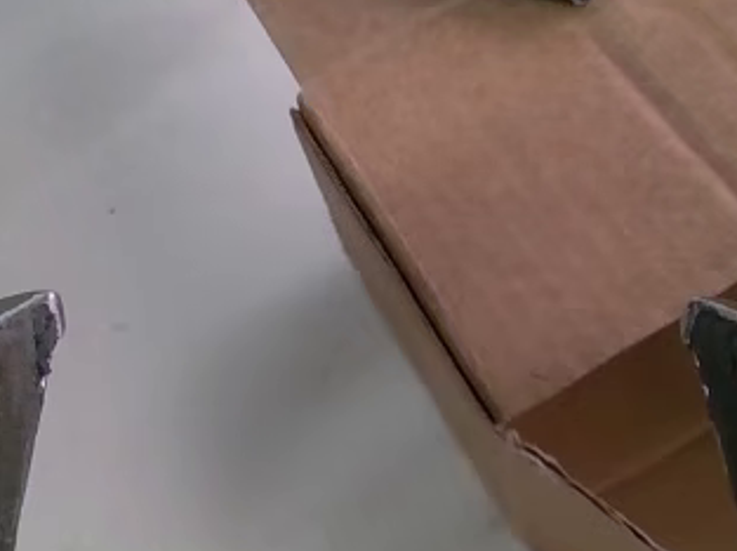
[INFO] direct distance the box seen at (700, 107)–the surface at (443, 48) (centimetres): 3.8
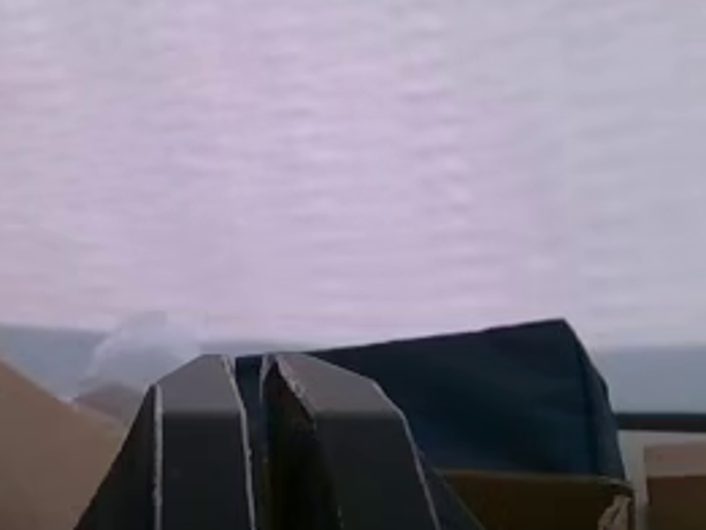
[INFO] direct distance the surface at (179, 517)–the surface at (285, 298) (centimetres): 75.5
